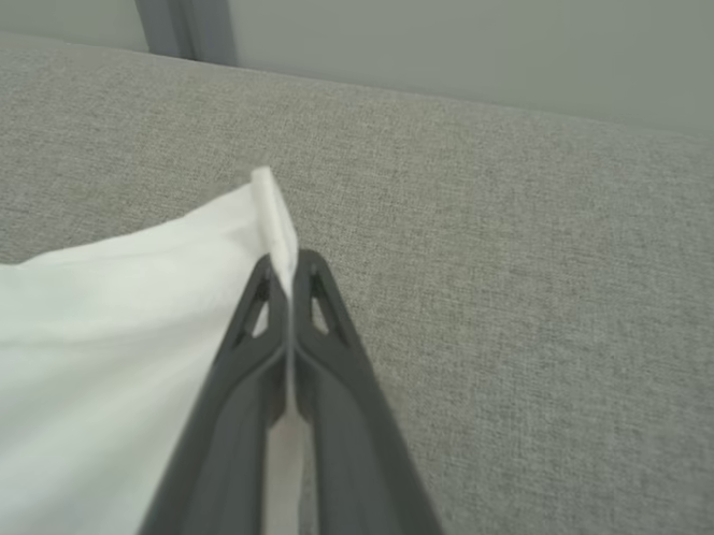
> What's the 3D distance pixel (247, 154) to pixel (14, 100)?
0.126 meters
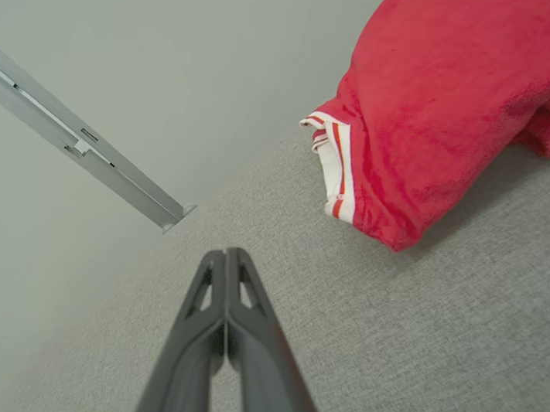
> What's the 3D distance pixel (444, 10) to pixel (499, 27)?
0.041 meters
